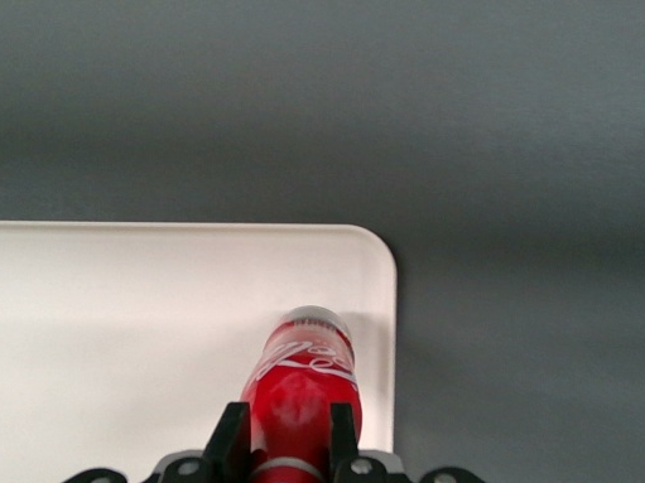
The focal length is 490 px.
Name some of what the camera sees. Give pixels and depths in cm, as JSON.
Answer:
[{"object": "pale tray", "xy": [92, 352], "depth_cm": 35.1}, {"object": "coke bottle", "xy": [303, 394], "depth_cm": 15.3}]

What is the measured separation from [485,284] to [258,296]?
16.2 cm

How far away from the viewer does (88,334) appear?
1.155 feet

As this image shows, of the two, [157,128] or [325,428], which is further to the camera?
[157,128]

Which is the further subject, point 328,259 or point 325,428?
point 328,259

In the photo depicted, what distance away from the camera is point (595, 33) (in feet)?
1.164

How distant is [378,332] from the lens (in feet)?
1.130

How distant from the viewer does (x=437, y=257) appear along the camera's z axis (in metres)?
0.349

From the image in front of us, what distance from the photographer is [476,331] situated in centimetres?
34.5

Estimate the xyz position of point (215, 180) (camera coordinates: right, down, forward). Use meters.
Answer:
(-0.079, -0.044, 0.357)

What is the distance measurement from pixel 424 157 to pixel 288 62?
0.121 meters

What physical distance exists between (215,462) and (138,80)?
32.4 cm

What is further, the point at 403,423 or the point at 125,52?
the point at 125,52

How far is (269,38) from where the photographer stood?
0.363 meters

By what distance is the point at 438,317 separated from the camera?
34.6cm

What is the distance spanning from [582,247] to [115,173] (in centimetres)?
34.3

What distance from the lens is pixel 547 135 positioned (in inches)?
13.83

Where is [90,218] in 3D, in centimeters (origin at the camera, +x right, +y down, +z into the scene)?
(-17.3, -1.7, 35.9)
